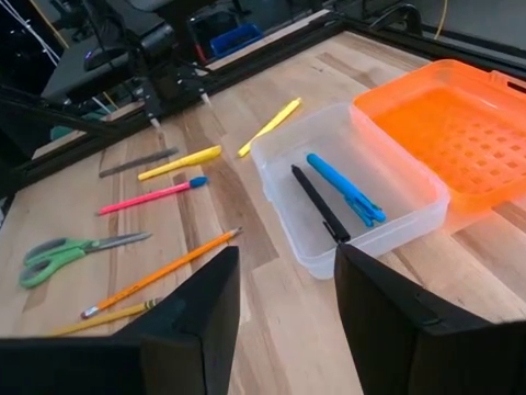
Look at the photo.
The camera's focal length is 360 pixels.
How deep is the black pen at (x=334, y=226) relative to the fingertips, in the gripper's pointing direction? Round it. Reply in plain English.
In the pointing direction, the distance still to close between the jaws and the black pen at (x=334, y=226) is 20cm.
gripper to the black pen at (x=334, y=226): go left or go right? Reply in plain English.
With the gripper as reference, the black pen at (x=334, y=226) sits to the right.
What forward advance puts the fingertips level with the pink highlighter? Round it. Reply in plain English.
The axial distance from the jaws to the pink highlighter is 35cm.
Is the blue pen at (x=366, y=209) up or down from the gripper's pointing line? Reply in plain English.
In the gripper frame, pointing straight at the blue pen at (x=366, y=209) requires the gripper to move down.
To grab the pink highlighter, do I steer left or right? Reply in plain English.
In this image, the pink highlighter sits on the gripper's left.
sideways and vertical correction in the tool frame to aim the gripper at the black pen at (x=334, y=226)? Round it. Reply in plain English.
To center the black pen at (x=334, y=226) on the tool axis, the gripper moves 7cm right and 9cm down.
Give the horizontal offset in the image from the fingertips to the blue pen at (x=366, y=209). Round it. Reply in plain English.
Relative to the jaws, the side-to-side position of the blue pen at (x=366, y=209) is 9cm right.
